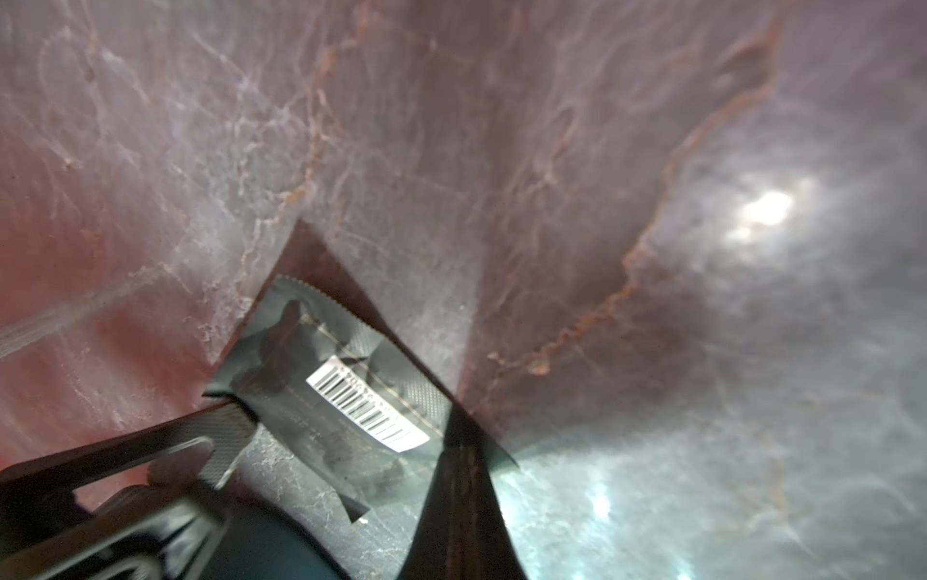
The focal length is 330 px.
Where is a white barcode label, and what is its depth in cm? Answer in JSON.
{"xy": [336, 381], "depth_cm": 9.7}
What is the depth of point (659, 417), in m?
0.067
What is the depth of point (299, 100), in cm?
6.1
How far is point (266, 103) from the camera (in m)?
0.064
